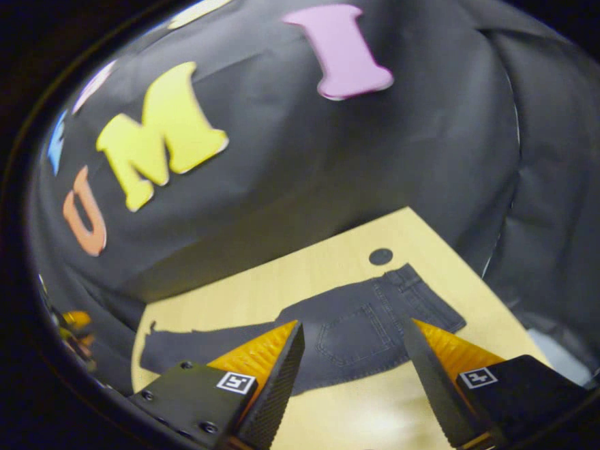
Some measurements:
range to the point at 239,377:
68 mm.
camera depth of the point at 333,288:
393 mm.
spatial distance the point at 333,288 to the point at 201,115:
458 mm.
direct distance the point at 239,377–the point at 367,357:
261 mm.
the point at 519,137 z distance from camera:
350 mm.
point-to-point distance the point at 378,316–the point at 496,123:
640 mm.
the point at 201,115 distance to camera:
345 mm.
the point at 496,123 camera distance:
356 mm.
